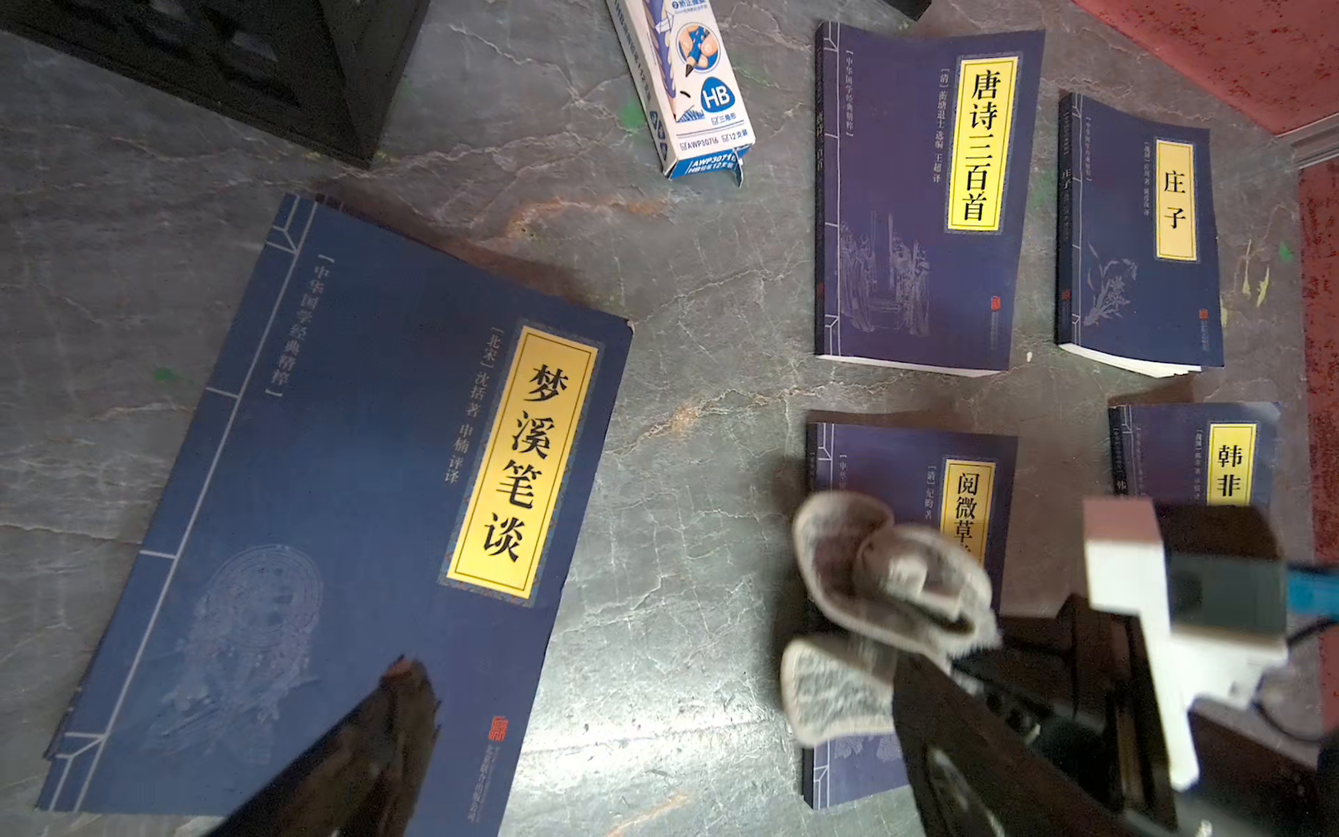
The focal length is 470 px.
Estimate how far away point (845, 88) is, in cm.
27.3
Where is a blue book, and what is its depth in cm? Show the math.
Position in the image: (1137, 234)
Edges: (1139, 371), (1142, 118)
Size in the image = √((1142 − 1139)² + (371 − 118)²) = 253 px
Actual size ≈ 18.9 cm
Depth = focal length × actual size / size in the image = 470 × 18.9 / 253 = 35.1 cm
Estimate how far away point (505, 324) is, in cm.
18.2
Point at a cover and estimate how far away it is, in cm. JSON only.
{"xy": [1188, 451], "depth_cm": 36.8}
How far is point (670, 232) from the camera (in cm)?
23.8
